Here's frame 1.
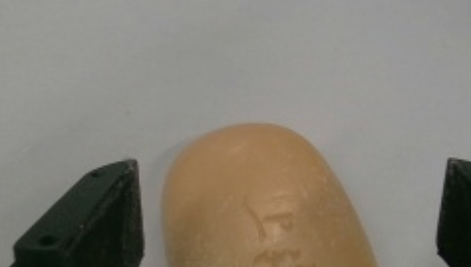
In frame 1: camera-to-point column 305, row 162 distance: 134 mm
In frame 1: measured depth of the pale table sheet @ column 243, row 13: 198 mm
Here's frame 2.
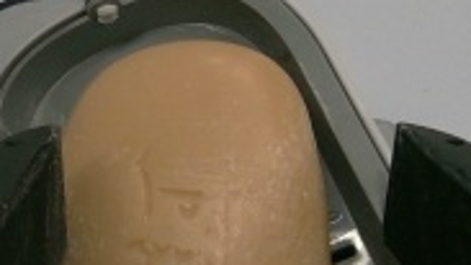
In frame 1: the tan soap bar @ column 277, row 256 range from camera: 115 mm
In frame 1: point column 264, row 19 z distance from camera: 197 mm
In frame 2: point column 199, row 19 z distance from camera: 144 mm
